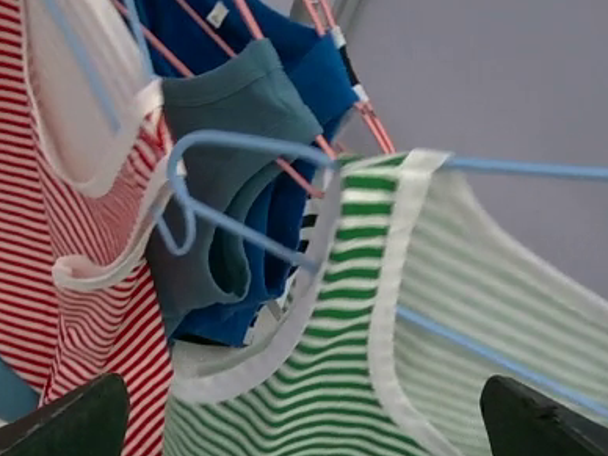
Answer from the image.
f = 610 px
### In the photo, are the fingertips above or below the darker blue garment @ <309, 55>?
Below

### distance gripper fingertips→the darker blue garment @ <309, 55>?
About 31.8 cm

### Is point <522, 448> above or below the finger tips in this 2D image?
Below

